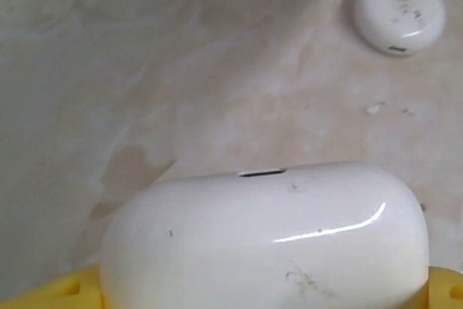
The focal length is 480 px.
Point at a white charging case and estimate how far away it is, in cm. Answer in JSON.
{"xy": [262, 290], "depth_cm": 7.5}
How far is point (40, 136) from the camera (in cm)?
22.7
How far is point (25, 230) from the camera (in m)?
0.206
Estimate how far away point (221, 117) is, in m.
0.239
